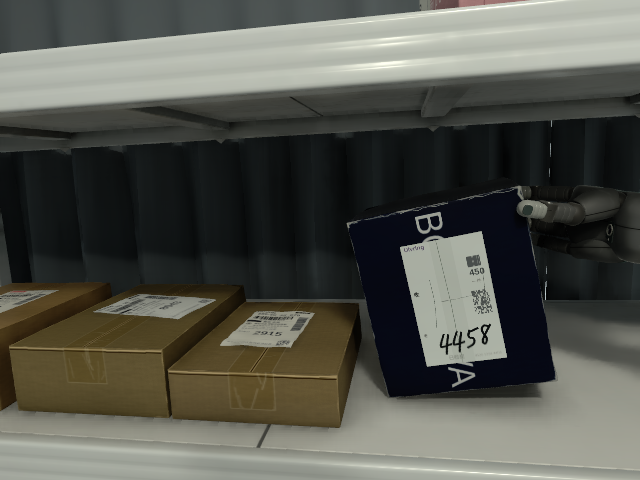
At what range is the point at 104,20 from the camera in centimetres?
96.1

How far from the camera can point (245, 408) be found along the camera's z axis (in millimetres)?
473

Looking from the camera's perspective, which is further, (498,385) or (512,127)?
(512,127)

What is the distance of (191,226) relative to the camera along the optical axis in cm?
103.2

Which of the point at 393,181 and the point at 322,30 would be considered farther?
the point at 393,181

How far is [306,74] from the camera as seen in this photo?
14.08 inches

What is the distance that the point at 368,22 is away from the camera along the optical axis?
0.344 m

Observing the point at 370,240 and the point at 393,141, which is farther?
the point at 393,141

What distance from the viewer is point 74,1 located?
37.46 inches

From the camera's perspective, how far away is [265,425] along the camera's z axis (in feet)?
1.546

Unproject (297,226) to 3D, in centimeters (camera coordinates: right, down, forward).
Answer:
(-4.7, -2.8, 97.3)

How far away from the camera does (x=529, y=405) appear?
19.12 inches

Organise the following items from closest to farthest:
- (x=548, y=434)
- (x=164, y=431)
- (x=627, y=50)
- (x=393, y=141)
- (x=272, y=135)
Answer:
(x=627, y=50) → (x=548, y=434) → (x=164, y=431) → (x=272, y=135) → (x=393, y=141)

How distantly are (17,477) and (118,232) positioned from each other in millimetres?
653

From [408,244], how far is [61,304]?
0.464 meters

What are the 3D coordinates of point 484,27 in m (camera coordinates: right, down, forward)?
(0.116, -0.150, 0.332)

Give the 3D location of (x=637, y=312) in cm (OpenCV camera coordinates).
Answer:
(50.7, 11.6, 75.1)

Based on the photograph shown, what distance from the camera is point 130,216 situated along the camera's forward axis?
1062mm

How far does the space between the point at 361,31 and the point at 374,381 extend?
0.384 metres

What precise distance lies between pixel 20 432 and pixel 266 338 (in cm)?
26.6

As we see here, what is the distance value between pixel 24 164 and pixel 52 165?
5.2cm

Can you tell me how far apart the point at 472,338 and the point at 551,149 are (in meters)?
0.548

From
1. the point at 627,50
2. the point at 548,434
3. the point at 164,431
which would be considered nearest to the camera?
the point at 627,50
